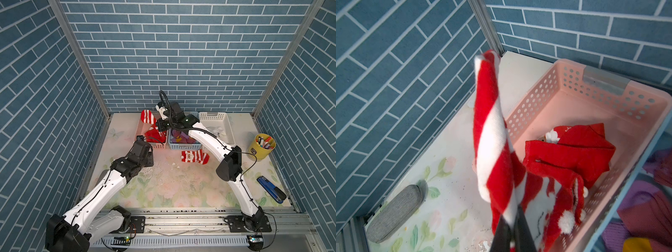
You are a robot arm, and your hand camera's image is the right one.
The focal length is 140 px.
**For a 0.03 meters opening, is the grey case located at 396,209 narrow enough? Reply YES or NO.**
NO

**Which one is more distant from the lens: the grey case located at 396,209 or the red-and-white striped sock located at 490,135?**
I'd go with the grey case.

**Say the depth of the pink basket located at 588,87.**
It's roughly 0.307 meters from the lens.

